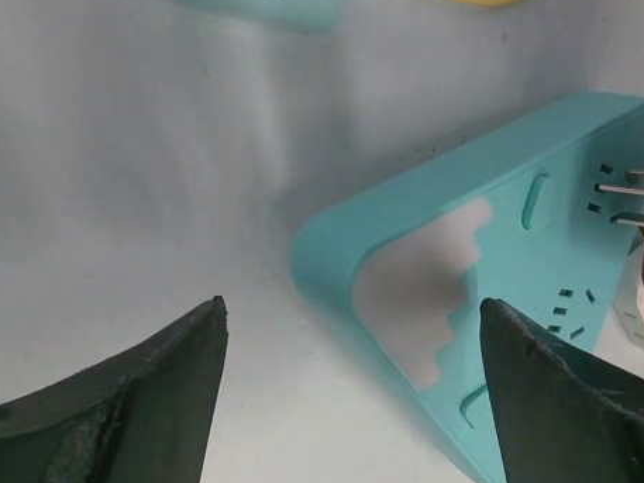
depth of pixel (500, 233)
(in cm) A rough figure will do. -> 15 cm
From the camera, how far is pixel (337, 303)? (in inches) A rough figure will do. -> 5 in
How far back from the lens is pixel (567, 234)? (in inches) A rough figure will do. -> 7 in
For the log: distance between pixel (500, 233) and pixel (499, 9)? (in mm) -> 83 mm
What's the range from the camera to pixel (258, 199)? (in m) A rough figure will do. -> 0.17 m
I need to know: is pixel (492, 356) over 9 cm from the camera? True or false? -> True
